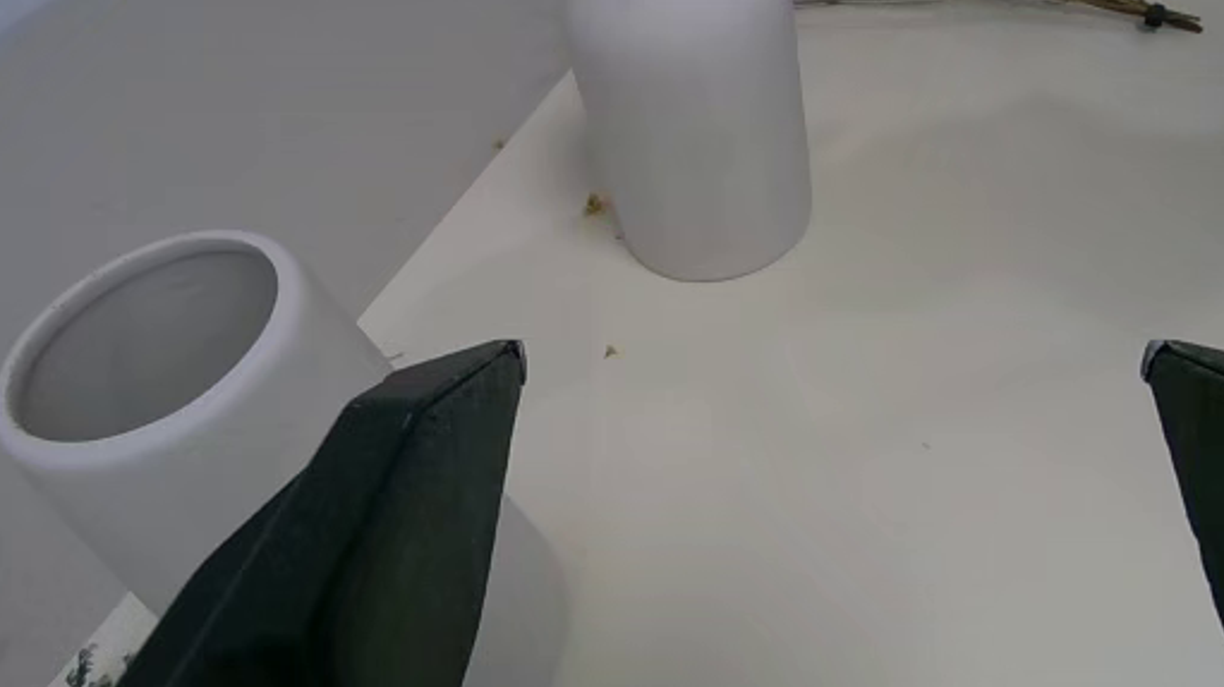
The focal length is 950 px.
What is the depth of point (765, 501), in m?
0.28
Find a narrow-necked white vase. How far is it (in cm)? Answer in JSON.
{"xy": [683, 39], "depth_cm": 27.1}
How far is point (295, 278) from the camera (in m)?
0.16
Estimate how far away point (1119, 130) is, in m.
0.37
